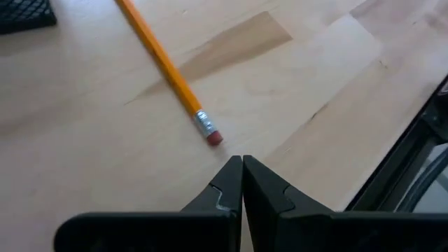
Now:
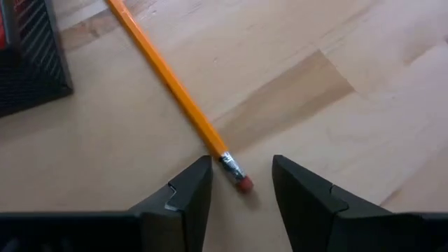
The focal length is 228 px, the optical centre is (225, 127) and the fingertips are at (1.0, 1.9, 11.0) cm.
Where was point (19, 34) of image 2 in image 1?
out of view
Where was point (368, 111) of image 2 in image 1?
[303, 53]
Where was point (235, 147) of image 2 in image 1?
[195, 76]
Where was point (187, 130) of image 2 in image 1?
[152, 66]
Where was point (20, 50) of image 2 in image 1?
out of view
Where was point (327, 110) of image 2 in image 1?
[273, 50]
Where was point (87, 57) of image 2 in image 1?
out of view
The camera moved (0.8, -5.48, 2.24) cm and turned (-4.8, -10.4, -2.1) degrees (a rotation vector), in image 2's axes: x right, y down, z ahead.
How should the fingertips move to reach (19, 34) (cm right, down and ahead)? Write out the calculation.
In image 1: out of view, so can't triangulate
Estimated depth ≈ 9.4 cm
Right of the camera = (x - centre x) * depth / focal length = (19 - 225) * 9.4 / 228 = -8.5 cm
Down from the camera = (y - centre y) * depth / focal length = (34 - 127) * 9.4 / 228 = -3.8 cm
From the fingertips = (right, down, depth) - fingertips = (-8.5, -3.8, 9.4) - (1.0, 1.9, 11.0) = (-9.5, -5.7, -1.6) cm
If I closed now, would that point be between the fingertips? no
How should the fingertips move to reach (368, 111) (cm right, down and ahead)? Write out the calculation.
In image 1: (303, 53)
Lens distortion: small
Without the rotation = (303, 53) rotated by (4.8, 10.4, 2.1) degrees = (360, 28)
Parallax in y = 28 - 111 = -83 px
Pixels from centre = 28 - 127 = -99 px
Depth = (focal length * move down - pixels from centre * move ahead) / parallax = (228 * (-5.48) - (-99) * 2.24) / (-83) = (-1249.44 - (-221.76)) / (-83) = -1027.68 / (-83) = 12.4 cm
Right of the camera = (x - centre x) * depth / focal length = (368 - 225) * 12.4 / 228 = 7.8 cm
Down from the camera = (y - centre y) * depth / focal length = (111 - 127) * 12.4 / 228 = -0.9 cm
From the fingertips = (right, down, depth) - fingertips = (7.8, -0.9, 12.4) - (1.0, 1.9, 11.0) = (6.8, -2.8, 1.4) cm
If I closed now, would that point be between the fingertips? no
